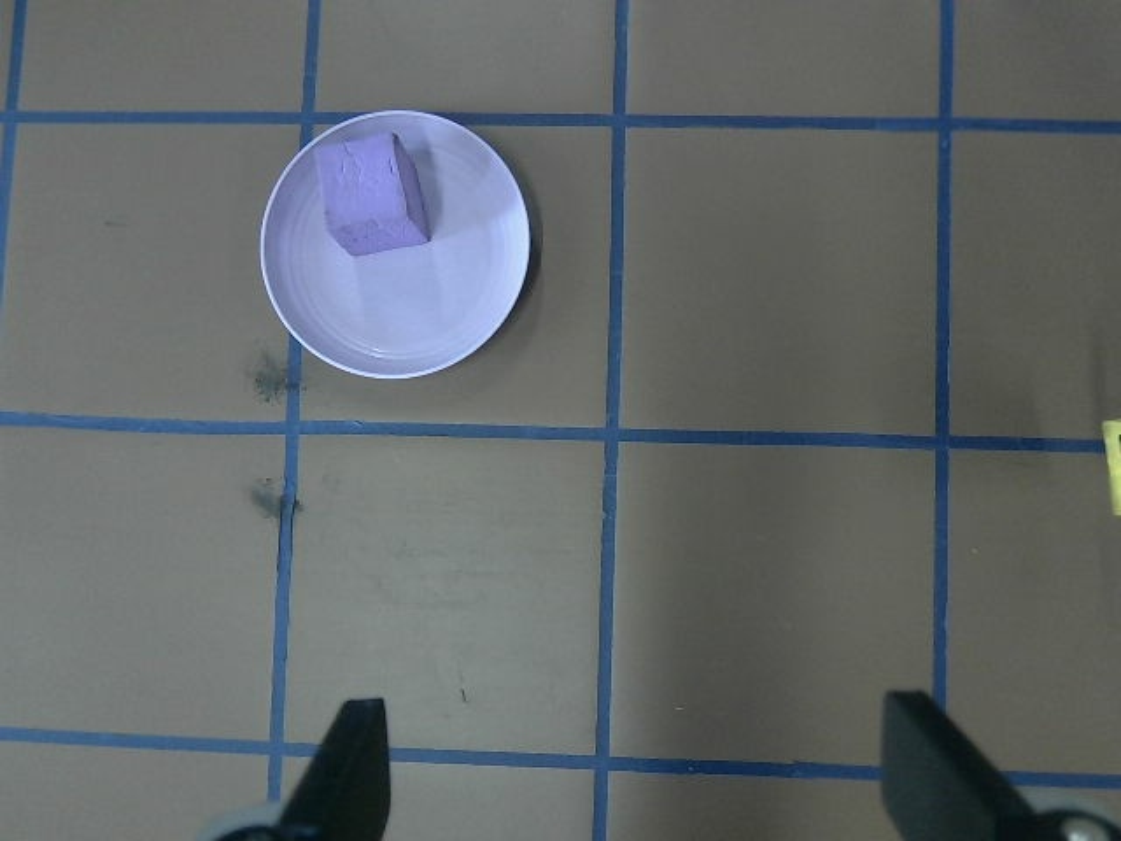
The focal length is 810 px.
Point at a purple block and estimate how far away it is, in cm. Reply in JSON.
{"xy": [368, 174], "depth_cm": 55.5}
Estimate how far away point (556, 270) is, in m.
0.610
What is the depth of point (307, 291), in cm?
60.6
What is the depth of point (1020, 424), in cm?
58.8
